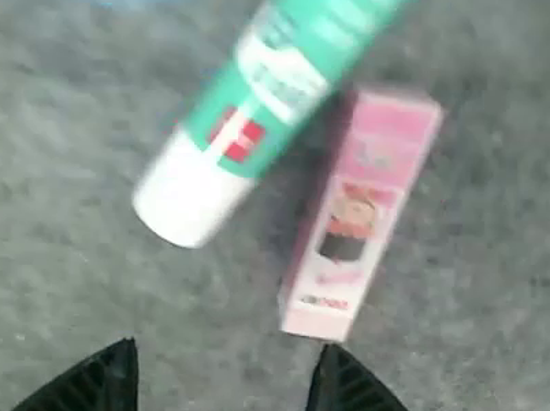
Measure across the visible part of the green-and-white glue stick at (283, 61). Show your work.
Actual size ≈ 2.1 cm
Endpoints: (245, 29), (327, 99)
Apparent size = √((327 - 245)² + (99 - 29)²) = 108 px
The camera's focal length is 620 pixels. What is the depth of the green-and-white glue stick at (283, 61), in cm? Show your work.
Depth = focal length · actual size / apparent size = 620 · 2.1 / 108 = 12.1 cm
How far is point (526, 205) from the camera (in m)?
0.143
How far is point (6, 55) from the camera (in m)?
0.138
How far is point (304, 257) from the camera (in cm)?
14.1
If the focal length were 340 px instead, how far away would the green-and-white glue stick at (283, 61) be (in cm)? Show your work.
Depth = focal length · actual size / apparent size = 340 · 2.1 / 108 = 6.6 cm
